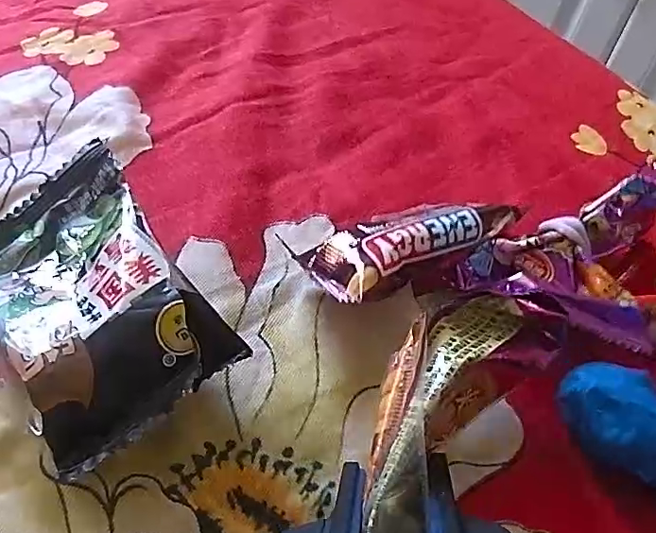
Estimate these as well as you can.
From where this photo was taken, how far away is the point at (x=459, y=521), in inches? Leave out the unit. 3.5
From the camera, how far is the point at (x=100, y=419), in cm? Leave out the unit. 10.5
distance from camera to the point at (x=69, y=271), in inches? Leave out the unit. 4.6
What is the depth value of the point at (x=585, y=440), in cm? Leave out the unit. 12.4
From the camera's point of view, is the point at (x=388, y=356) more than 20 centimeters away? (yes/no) No
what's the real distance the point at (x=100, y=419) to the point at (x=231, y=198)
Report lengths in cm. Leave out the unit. 8.3
